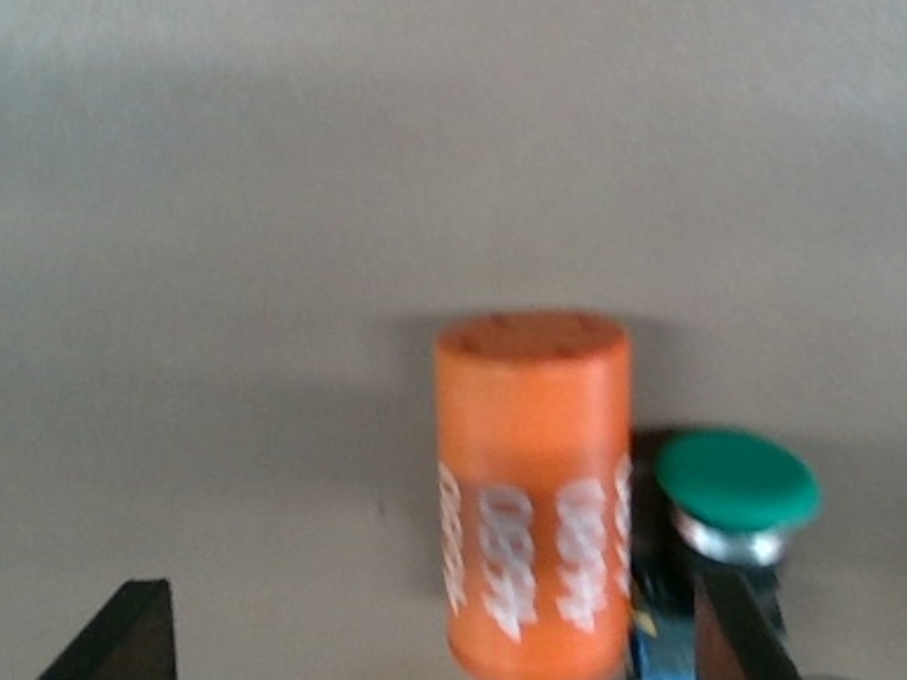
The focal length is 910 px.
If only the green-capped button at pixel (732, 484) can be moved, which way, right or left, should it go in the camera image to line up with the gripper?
left
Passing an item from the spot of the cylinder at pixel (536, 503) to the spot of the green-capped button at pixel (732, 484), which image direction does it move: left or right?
right
